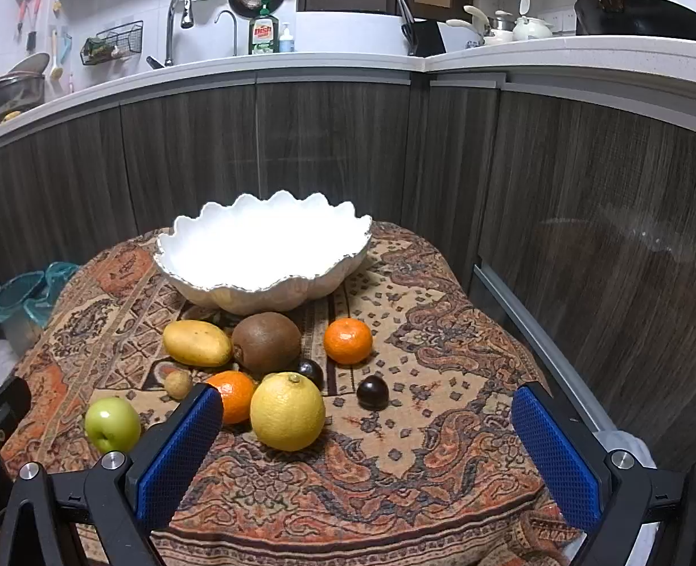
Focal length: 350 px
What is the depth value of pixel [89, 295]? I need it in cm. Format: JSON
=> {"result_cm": 40.5}
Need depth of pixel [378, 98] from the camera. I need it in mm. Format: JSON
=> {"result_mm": 810}
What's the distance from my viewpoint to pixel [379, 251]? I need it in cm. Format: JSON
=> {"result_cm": 52.7}
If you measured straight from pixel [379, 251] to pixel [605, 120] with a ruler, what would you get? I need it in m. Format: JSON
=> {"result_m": 0.365}
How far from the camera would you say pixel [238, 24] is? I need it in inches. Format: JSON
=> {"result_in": 40.4}
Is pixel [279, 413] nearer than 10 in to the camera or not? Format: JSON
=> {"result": true}
